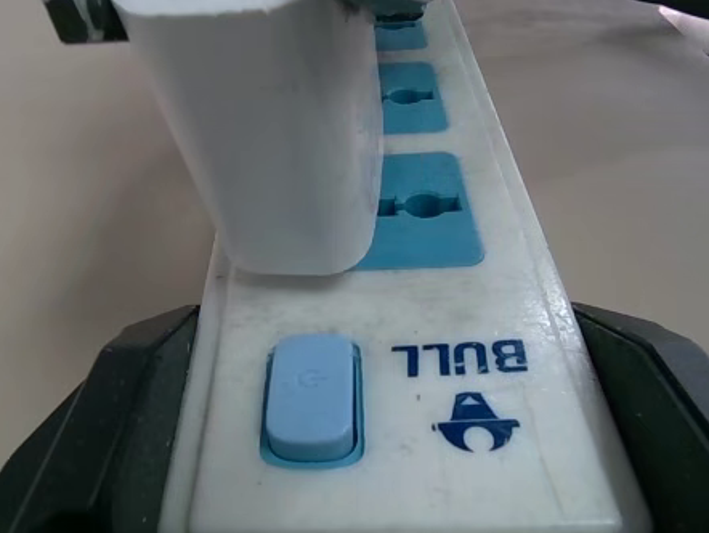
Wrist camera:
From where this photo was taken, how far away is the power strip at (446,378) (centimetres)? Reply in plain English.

8.8 cm, roughly.

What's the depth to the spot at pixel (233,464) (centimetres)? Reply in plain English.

Approximately 7.8 cm.

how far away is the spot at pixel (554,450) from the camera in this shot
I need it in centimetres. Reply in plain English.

I'd say 7.9 cm.

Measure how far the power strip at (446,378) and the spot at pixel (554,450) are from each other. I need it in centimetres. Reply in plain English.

I'd say 1.7 cm.

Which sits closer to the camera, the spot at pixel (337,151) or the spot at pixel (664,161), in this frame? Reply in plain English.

The spot at pixel (337,151) is nearer.

